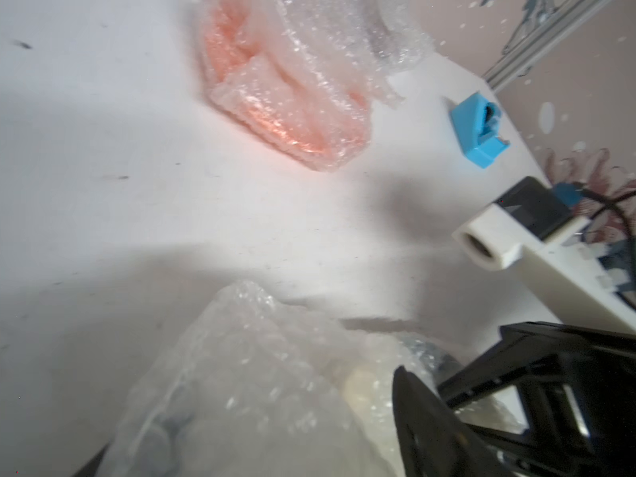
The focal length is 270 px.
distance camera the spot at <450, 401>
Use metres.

0.166

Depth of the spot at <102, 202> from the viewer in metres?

0.116

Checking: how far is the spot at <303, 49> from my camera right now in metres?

0.161

